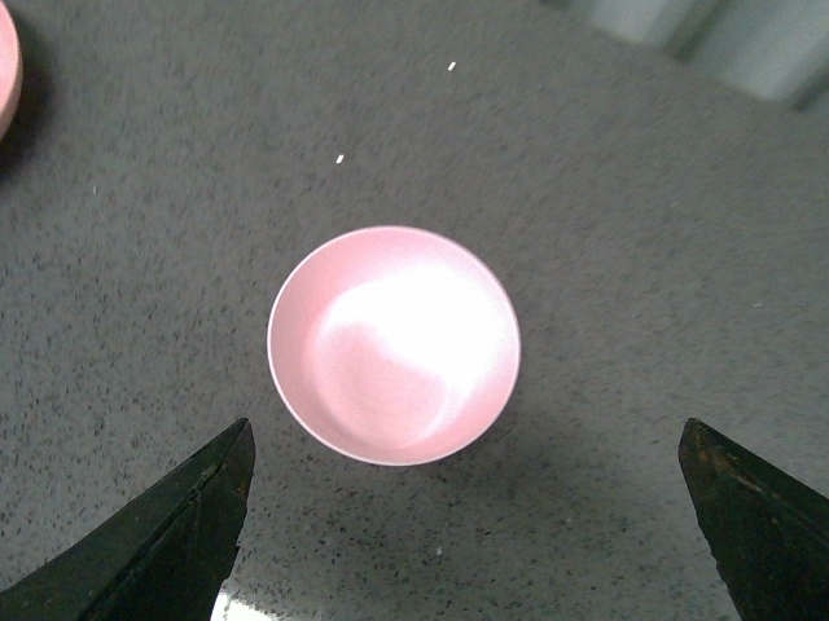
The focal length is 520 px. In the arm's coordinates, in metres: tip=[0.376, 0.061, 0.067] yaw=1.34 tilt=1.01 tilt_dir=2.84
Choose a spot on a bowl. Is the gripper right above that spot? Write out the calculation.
Bowl: at (395, 339)
Spot straight below the gripper: (382, 524)
Offset right in the picture ~ 0.002 m
Offset up in the picture ~ 0.097 m
Picture right, in the arm's axes = (cos(yaw), sin(yaw)) = (cos(1.34), sin(1.34)) = (0.229, 0.973)
Picture up, in the arm's axes = (-sin(yaw), cos(yaw)) = (-0.973, 0.229)
Move = offset right * picture right + offset up * picture up = 0.002 * (0.229, 0.973) + 0.097 * (-0.973, 0.229) = (-0.094, 0.024) m
Target = tip + move = (0.376, 0.061) + (-0.094, 0.024) = (0.282, 0.085) m
Distance to move = sqrt((-0.094)**2 + 0.024**2) = 0.097 m
Lined up (within 0.02 m)? 0.097 >= 0.02, so no
